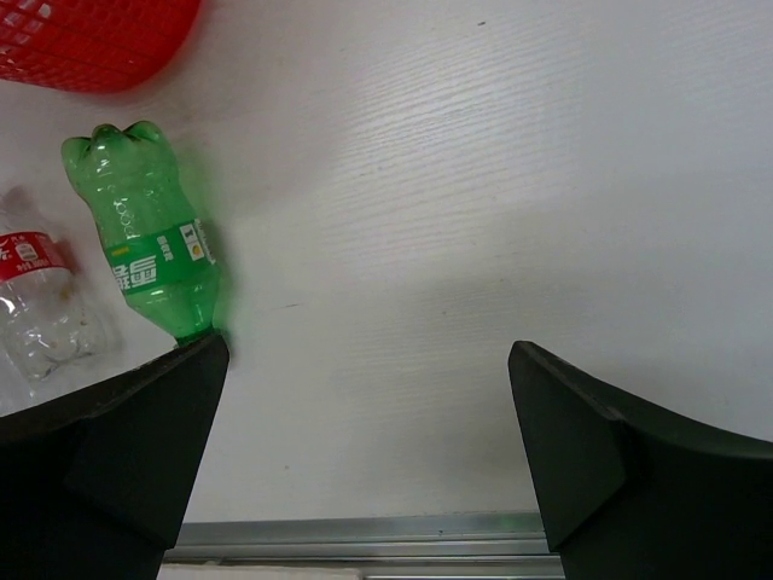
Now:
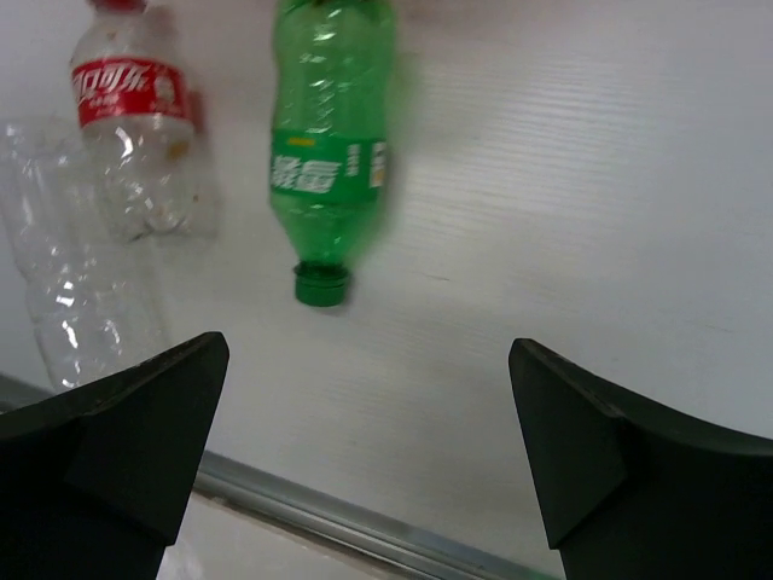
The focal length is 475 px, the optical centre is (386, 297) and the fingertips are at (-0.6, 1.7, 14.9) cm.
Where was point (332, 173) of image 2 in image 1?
[152, 264]
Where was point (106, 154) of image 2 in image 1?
out of view
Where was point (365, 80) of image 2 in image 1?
[153, 185]
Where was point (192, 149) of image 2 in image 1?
[76, 286]
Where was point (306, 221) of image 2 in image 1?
[161, 306]
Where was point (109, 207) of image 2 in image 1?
[18, 358]
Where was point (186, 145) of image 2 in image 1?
[70, 285]
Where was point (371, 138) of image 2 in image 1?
[175, 225]
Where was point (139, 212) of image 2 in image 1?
[39, 352]
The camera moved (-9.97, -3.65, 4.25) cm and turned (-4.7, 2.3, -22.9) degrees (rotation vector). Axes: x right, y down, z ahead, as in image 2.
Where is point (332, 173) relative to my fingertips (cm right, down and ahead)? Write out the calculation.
In image 1: (152, 264)
Lens distortion: small
Corrected for the turn = (152, 264) rotated by (4.7, -2.3, 22.9) degrees = (165, 128)
Shift in x = 165 − 332 = -167 px
Pixels from centre = 165 − 386 = -221 px
Depth = (focal length × move right − pixels from centre × move ahead) / shift = (475 × (-9.97) − (-221) × 4.25) / (-167) = (-4735.75 − (-939.25)) / (-167) = -3796.5 / (-167) = 22.7 cm
Right of the camera = (x − centre x) × depth / focal length = (332 − 386) × 22.7 / 475 = -2.6 cm
Down from the camera = (y − centre y) × depth / focal length = (173 − 297) × 22.7 / 475 = -5.9 cm
Offset = (right, down, depth) − fingertips = (-2.6, -5.9, 22.7) − (-0.6, 1.7, 14.9) = (-2.0, -7.6, 7.8) cm
Would closing now pinch that exact spot? no
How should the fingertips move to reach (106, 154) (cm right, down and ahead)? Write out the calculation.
In image 1: out of view, so can't triangulate
Depth by eye ≈ 26.3 cm
Right of the camera ≈ -15.7 cm
Down from the camera ≈ -8.0 cm
Offset = (right, down, depth) − fingertips = (-15.7, -8.0, 26.3) − (-0.6, 1.7, 14.9) = (-15.1, -9.7, 11.4) cm
Would closing now pinch that exact spot? no
